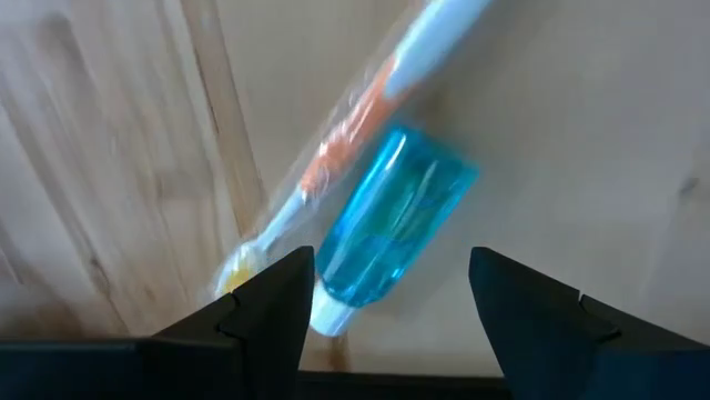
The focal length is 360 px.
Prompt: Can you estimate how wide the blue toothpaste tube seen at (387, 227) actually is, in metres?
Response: roughly 0.038 m

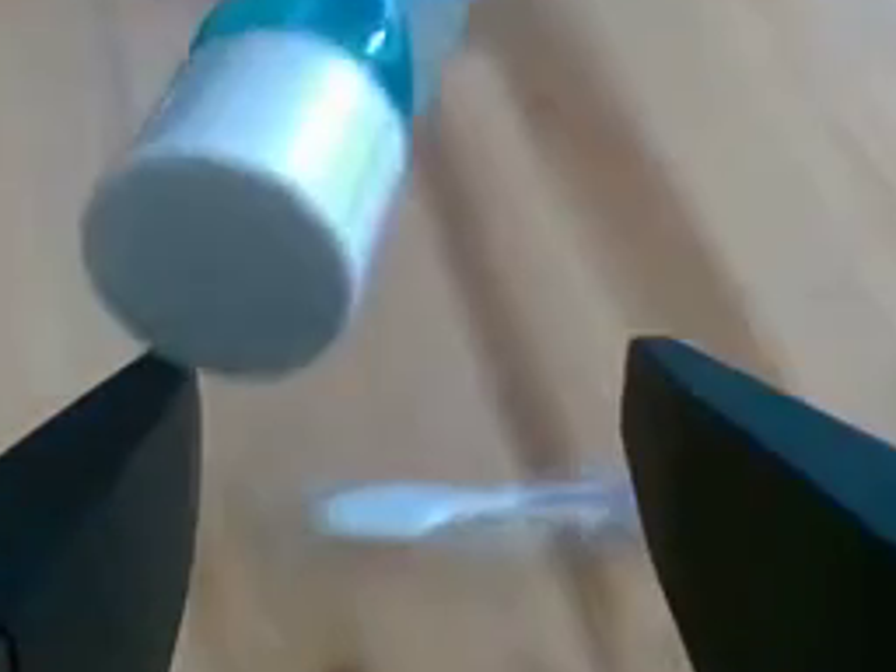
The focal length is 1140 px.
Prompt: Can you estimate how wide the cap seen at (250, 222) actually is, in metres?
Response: roughly 0.021 m

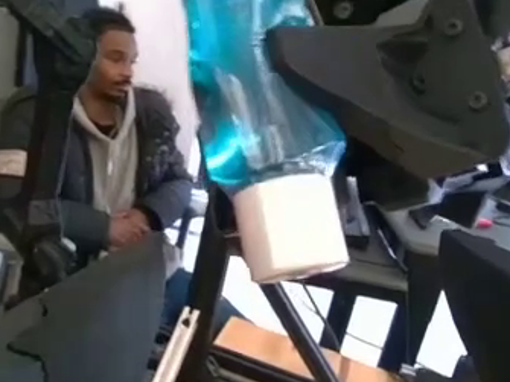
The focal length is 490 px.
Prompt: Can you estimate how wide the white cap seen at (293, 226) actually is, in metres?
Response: roughly 0.021 m

